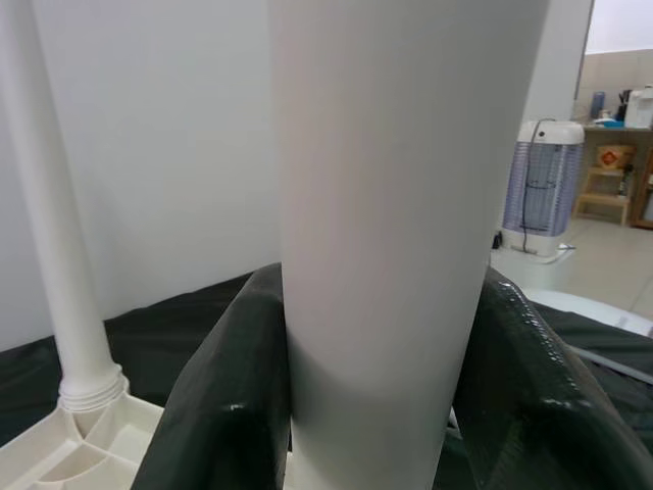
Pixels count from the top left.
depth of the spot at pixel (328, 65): 5.4 centimeters
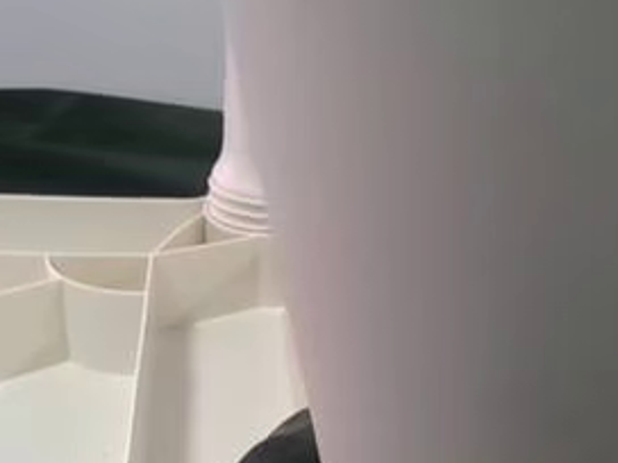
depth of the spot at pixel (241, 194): 37.6 centimeters
